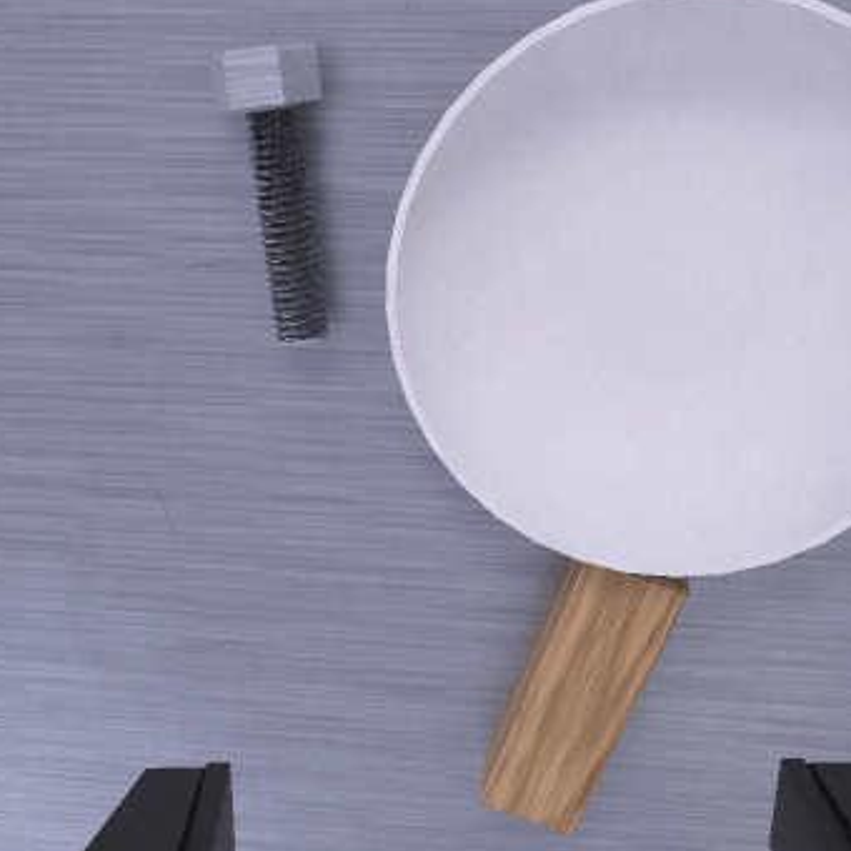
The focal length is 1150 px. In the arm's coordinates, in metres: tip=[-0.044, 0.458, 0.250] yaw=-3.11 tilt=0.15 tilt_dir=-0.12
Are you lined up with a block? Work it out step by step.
Block: pixel (579, 692)
Where the gripper would land: (559, 244)
Error right in the picture ~ 0.016 m
Error up in the picture ~ -0.158 m
Picture right, in the arm's axes = (cos(yaw), sin(yaw)) = (cos(-3.11), sin(-3.11)) = (-1.000, -0.032)
Picture up, in the arm's axes = (-sin(yaw), cos(yaw)) = (0.032, -1.000)
Move = error right * picture right + error up * picture up = 0.016 * (-1.000, -0.032) + (-0.158) * (0.032, -1.000) = (-0.021, 0.157) m
Target = tip + move = (-0.044, 0.458) + (-0.021, 0.157) = (-0.065, 0.615) m
Length of the move = sqrt((-0.021)**2 + 0.157**2) = 0.158 m
Lined up (within 0.02 m)? 0.158 >= 0.02, so no
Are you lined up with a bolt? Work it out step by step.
Bolt: pixel (281, 176)
Where the gripper would land: (559, 244)
Error right in the picture ~ -0.093 m
Error up in the picture ~ 0.023 m
Picture right, in the arm's axes = (cos(yaw), sin(yaw)) = (cos(-3.11), sin(-3.11)) = (-1.000, -0.032)
Picture up, in the arm's axes = (-sin(yaw), cos(yaw)) = (0.032, -1.000)
Move = error right * picture right + error up * picture up = -0.093 * (-1.000, -0.032) + 0.023 * (0.032, -1.000) = (0.094, -0.020) m
Target = tip + move = (-0.044, 0.458) + (0.094, -0.020) = (0.050, 0.438) m
Length of the move = sqrt(0.094**2 + (-0.020)**2) = 0.096 m
Lined up (within 0.02 m)? 0.096 >= 0.02, so no
